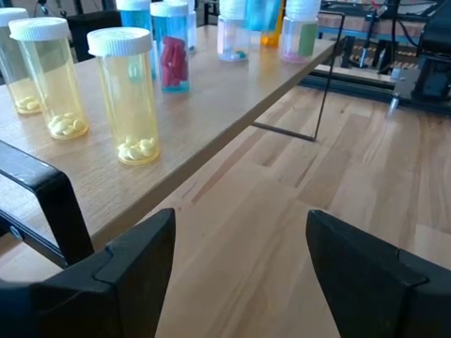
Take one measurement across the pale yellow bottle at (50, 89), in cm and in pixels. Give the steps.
True size ~ 6.4 cm
Edge pixels: (36, 18), (61, 138)
Size in the image = sqrt((61 - 36)**2 + (138 - 18)**2) = 123 px
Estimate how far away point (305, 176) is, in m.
0.40
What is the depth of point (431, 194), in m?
0.37
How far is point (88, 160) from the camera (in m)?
0.16
